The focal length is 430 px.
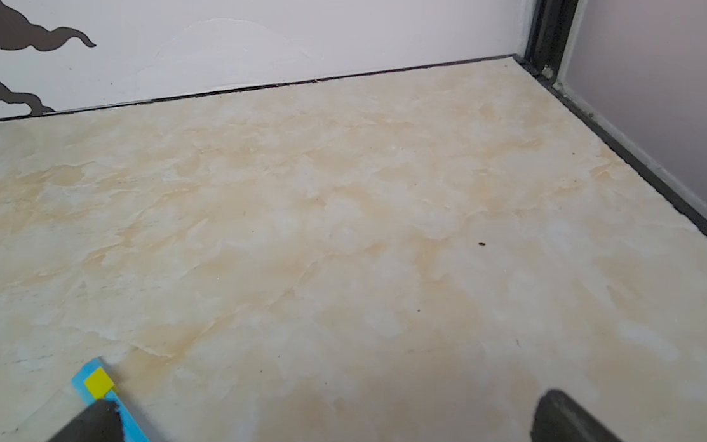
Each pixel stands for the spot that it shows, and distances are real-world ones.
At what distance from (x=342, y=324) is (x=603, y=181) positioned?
8.29 inches

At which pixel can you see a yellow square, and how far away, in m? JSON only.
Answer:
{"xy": [97, 381], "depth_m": 0.213}

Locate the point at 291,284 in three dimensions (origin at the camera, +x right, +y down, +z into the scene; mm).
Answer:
(-38, 33, 255)

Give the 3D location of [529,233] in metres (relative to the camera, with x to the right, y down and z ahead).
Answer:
(0.109, 0.005, 0.278)

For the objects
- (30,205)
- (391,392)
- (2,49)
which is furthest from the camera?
(2,49)

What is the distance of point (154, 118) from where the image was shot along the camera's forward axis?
0.39 metres

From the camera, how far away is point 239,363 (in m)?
0.22

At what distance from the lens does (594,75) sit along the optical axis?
440mm

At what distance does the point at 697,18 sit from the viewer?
0.33 meters

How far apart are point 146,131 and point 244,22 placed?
151 millimetres

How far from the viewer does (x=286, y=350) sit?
227mm

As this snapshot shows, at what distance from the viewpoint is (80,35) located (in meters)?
0.41

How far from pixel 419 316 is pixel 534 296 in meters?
0.07

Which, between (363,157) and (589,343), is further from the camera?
(363,157)

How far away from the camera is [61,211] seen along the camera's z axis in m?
0.30

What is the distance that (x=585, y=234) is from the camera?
0.911 feet

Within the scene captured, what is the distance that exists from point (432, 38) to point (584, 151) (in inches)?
8.52

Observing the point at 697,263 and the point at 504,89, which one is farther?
the point at 504,89
